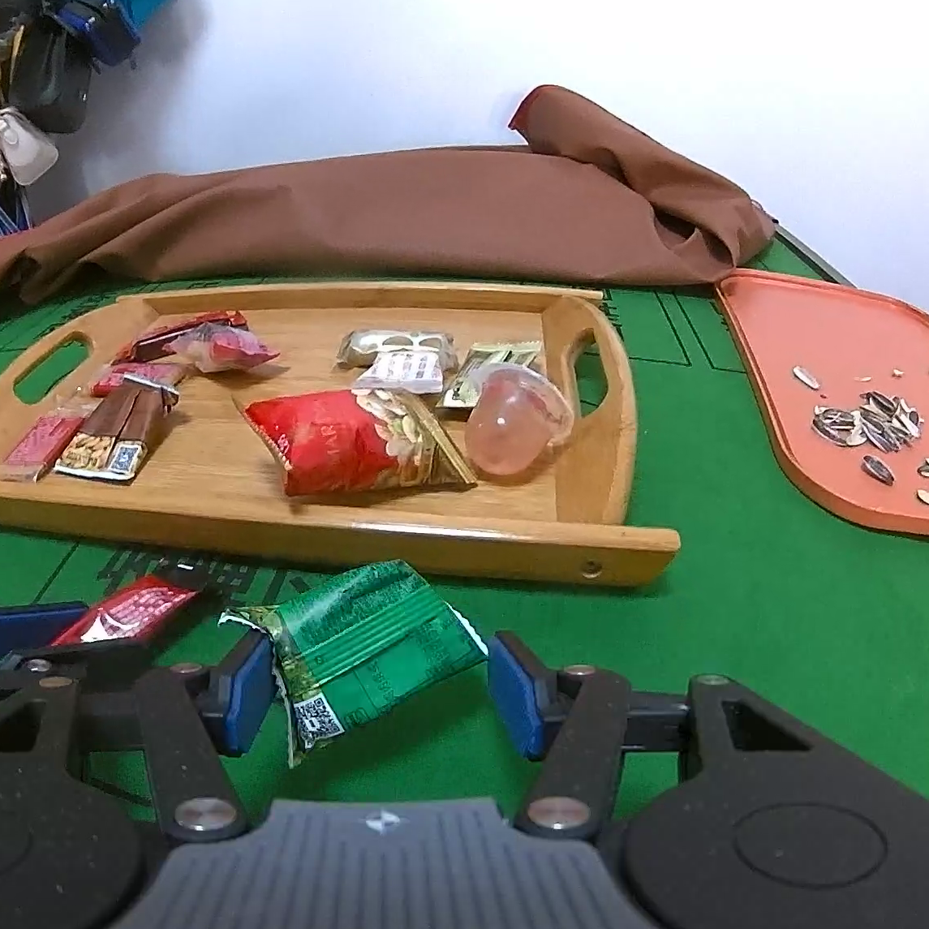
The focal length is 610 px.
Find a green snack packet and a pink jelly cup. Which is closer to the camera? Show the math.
Green snack packet: pixel (368, 651), depth ~ 13.6 cm
Pink jelly cup: pixel (514, 424), depth ~ 24.3 cm
Depths: 13.6 < 24.3
Answer: green snack packet
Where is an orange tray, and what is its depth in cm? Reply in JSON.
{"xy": [798, 367], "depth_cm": 32.9}
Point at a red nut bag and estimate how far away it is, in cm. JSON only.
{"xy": [352, 445], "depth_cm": 22.7}
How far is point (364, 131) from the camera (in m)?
0.89
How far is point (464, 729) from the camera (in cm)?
17.7
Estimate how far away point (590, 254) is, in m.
0.46
